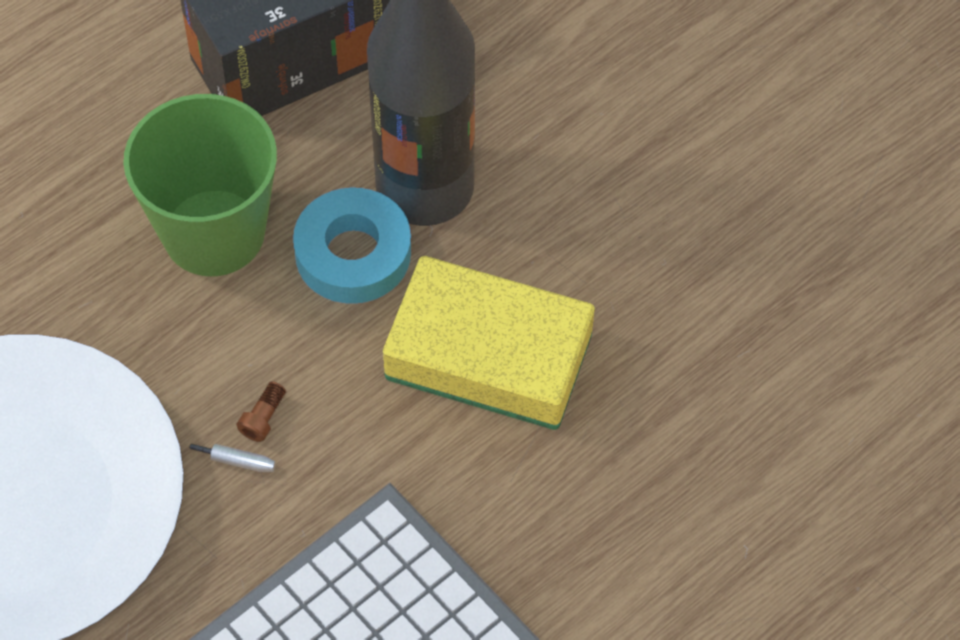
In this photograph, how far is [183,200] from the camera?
1.381 metres

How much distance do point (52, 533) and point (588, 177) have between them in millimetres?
386

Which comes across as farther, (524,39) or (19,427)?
(524,39)

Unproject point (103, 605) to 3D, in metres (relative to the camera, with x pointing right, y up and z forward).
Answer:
(-0.202, -0.153, 1.234)

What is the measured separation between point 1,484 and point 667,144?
1.471ft

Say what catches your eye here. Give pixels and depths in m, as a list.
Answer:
- sponge [488,342]: 1.301 m
- bolt [261,413]: 1.300 m

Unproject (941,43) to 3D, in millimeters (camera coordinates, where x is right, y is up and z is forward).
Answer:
(291, 174, 1448)

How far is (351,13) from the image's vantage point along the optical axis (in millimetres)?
1377

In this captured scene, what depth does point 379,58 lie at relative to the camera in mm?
1258

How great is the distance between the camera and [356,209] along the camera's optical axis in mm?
1362

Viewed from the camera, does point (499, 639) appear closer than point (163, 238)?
Yes

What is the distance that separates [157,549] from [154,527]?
0.016 meters

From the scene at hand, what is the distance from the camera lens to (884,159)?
1405 millimetres

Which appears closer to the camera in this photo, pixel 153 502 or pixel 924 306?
pixel 153 502

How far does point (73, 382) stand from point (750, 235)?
1.340 feet

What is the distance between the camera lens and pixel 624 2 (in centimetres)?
146.2

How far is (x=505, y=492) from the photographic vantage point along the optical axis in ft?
4.242

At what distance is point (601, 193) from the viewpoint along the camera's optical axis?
139.1 centimetres
